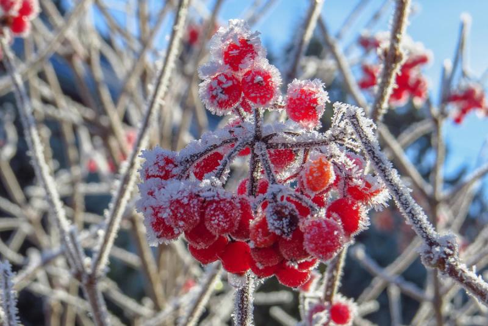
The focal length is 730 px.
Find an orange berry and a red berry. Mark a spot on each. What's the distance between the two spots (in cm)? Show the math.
Orange berry: at (318, 175), depth ~ 16.3 cm
Red berry: at (306, 102), depth ~ 16.9 cm
Offset in the image plane ~ 1.7 cm
Depth offset = 16.9 - 16.3 = 0.6 cm
Total distance = sqrt(offset in the image plane**2 + depth offset**2) = sqrt(1.7**2 + 0.6**2) = 1.8 cm
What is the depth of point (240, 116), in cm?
17.6
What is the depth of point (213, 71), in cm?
16.9
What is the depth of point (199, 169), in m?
0.176
